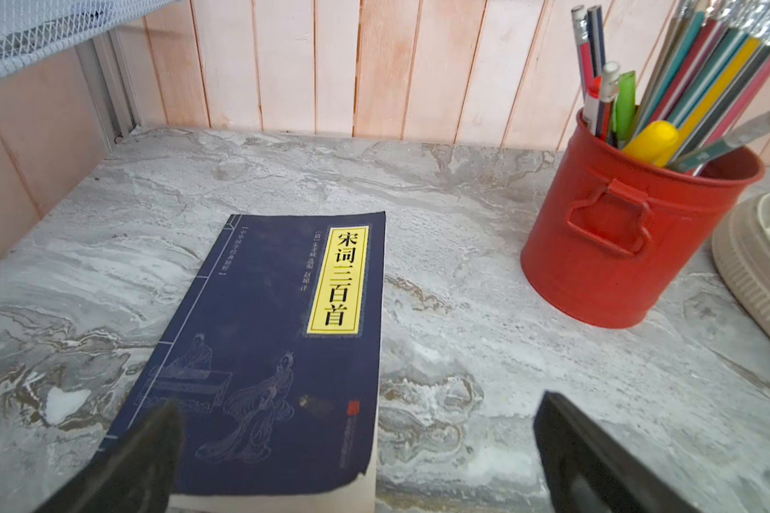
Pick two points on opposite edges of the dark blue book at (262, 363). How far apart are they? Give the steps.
Physical size ≈ 12.5 cm
Edge pixels: (149, 359), (378, 369)
Apparent size = √((378 - 149)² + (369 - 359)²) = 229 px
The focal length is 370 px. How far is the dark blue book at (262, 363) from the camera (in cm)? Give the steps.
Distance from the camera = focal length × physical size / apparent size = 370 × 12.5 / 229 = 20.2 cm
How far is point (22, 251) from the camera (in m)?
0.27
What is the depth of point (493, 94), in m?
0.45
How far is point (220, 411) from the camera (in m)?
0.18
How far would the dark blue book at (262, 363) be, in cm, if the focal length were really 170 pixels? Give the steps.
Distance from the camera = focal length × physical size / apparent size = 170 × 12.5 / 229 = 9.3 cm
